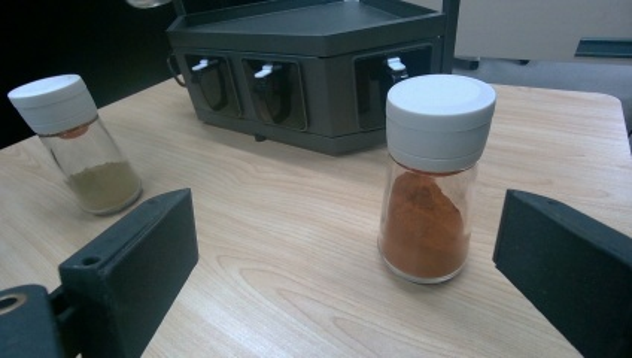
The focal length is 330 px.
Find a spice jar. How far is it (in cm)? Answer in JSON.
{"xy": [440, 105], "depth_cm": 16.1}
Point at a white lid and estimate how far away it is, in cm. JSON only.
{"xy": [54, 102], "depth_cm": 26.7}
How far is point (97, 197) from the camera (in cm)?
31.9
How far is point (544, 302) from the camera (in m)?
0.079
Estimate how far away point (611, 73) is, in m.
1.532
